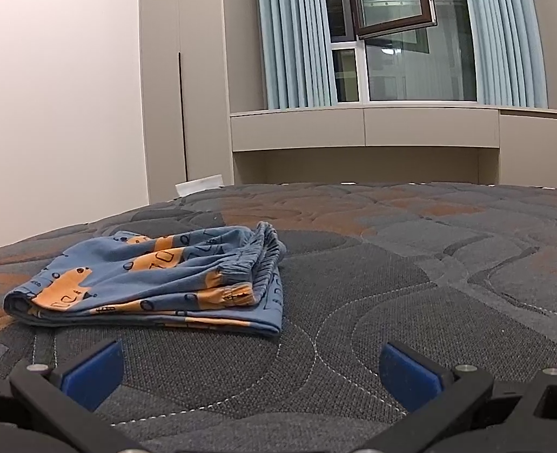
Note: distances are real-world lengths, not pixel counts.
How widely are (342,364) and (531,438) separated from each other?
0.615 feet

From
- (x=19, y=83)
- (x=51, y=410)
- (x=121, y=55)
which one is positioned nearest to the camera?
(x=51, y=410)

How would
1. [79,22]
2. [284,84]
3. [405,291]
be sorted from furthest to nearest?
[284,84] > [79,22] > [405,291]

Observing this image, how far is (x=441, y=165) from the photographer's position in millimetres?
2049

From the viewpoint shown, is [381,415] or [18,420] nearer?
[18,420]

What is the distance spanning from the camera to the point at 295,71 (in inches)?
88.19

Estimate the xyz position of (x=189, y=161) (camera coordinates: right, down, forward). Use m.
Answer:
(-0.461, -0.342, 2.073)

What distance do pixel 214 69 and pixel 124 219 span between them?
1348mm

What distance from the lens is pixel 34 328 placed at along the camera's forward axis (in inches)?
10.97

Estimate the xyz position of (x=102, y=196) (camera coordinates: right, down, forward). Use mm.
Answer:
(-848, -152, 1838)

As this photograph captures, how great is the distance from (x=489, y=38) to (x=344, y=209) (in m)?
1.804

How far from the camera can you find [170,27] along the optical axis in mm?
1968

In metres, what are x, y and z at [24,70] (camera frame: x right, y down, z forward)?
(-1.027, -0.660, 1.343)

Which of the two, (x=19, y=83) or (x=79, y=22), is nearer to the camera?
(x=19, y=83)

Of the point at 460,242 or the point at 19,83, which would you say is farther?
the point at 19,83

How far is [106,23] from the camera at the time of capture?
1762 millimetres

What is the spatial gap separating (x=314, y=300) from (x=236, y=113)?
183.3 centimetres

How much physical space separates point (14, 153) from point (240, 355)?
1546 mm

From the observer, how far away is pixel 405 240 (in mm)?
536

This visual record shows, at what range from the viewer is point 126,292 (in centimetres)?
29.6

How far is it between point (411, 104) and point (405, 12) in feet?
3.089

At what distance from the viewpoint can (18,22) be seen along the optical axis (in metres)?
1.263

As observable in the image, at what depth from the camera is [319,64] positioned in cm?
220.0
